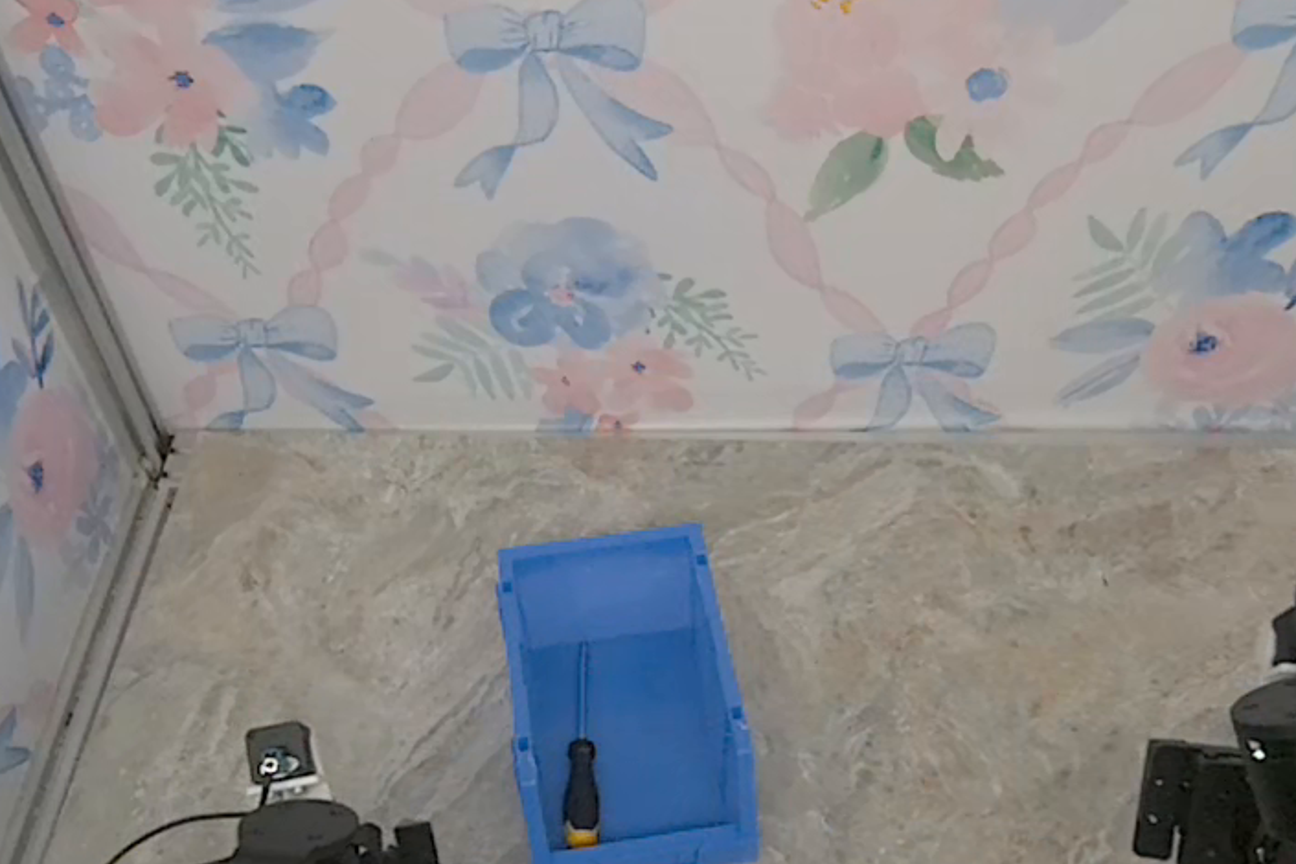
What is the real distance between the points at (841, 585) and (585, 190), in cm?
37.4
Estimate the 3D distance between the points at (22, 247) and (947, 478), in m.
0.77
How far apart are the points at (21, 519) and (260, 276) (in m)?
0.27
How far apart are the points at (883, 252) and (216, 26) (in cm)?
51.9
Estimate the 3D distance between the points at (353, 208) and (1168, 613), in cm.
72.4
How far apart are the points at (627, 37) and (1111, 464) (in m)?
0.55
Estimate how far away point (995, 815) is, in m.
1.00
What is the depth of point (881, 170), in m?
1.05
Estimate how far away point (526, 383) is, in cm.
121.5
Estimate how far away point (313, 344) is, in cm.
118.9
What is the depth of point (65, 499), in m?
1.14
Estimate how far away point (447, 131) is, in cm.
102.7
